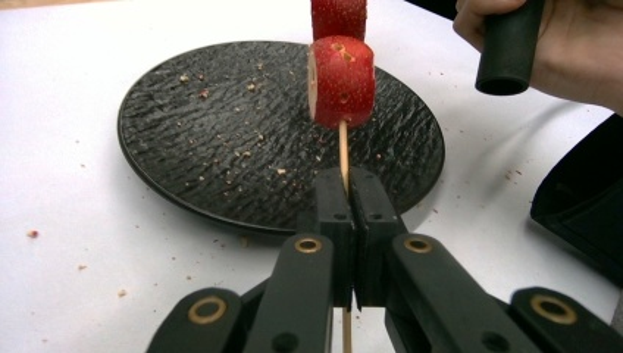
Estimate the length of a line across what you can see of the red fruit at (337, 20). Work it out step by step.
Actual span ≈ 1.8 cm
Opposite edges: (312, 20), (365, 20)
Span in the image = 365 - 312 = 53 px
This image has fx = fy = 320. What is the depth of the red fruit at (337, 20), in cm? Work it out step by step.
Distance = focal length × actual span / span in the image = 320 × 1.8 / 53 = 10.9 cm
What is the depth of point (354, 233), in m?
0.080
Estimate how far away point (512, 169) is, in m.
0.239
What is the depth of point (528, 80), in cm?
15.2
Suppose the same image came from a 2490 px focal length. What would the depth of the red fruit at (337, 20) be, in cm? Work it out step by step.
Distance = focal length × actual span / span in the image = 2490 × 1.8 / 53 = 84.6 cm
